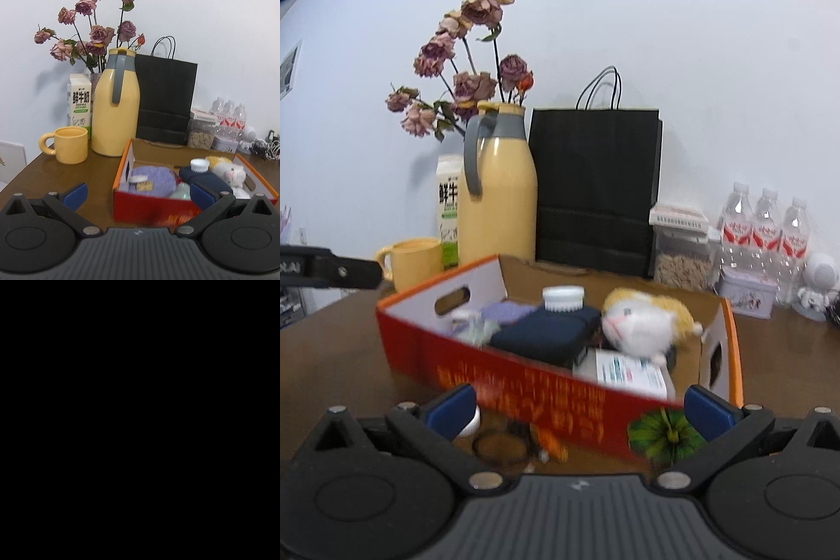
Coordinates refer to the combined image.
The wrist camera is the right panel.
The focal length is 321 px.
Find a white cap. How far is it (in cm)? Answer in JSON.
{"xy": [563, 298], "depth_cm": 30.8}
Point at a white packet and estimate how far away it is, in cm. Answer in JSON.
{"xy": [628, 370], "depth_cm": 25.9}
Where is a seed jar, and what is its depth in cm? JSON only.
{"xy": [680, 250], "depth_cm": 52.7}
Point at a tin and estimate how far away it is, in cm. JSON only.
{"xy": [749, 293], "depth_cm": 49.9}
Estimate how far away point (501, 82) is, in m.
0.456
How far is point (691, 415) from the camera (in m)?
0.121
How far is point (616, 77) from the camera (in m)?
0.526
